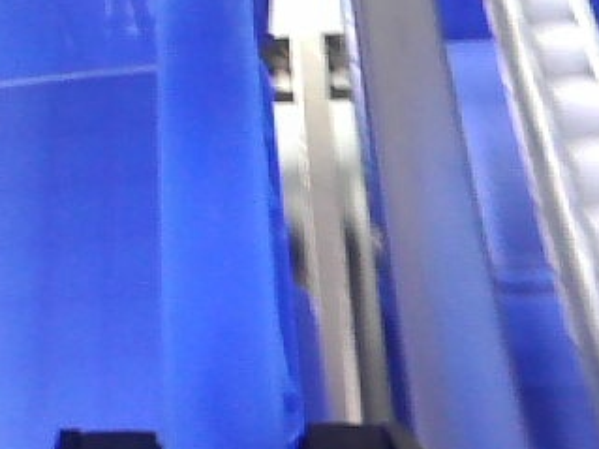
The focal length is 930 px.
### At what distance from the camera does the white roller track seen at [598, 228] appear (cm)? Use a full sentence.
From the viewpoint of this photo, the white roller track seen at [598, 228] is 38.8 cm away.

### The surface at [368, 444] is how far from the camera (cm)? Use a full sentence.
From the lens, the surface at [368, 444] is about 10.8 cm away.

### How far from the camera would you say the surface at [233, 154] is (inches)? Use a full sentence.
Looking through the camera, the surface at [233, 154] is about 5.5 in away.

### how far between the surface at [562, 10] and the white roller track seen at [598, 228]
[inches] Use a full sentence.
From the surface at [562, 10] to the white roller track seen at [598, 228] it is 4.5 in.

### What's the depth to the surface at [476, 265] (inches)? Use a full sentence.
Looking through the camera, the surface at [476, 265] is about 12.7 in away.

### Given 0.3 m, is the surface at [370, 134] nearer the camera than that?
no

